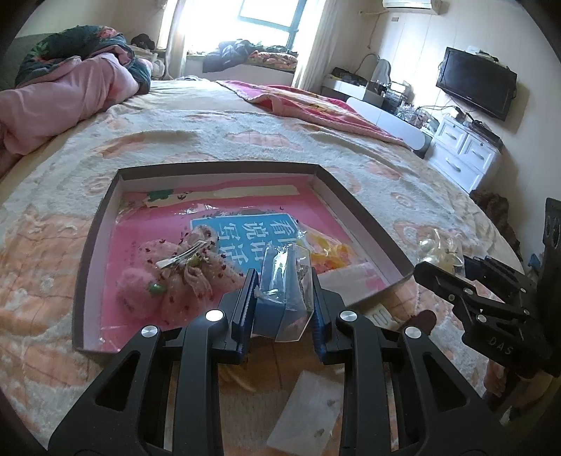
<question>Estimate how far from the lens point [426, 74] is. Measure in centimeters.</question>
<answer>140.7 centimeters</answer>
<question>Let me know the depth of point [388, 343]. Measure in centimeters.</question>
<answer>6.5 centimeters</answer>
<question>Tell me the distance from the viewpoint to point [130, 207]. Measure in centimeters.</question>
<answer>21.8 centimeters</answer>
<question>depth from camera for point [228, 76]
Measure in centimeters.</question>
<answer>210.4 centimeters</answer>
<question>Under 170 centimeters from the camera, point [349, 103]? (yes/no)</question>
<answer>No</answer>
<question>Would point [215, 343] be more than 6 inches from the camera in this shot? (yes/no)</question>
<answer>No</answer>
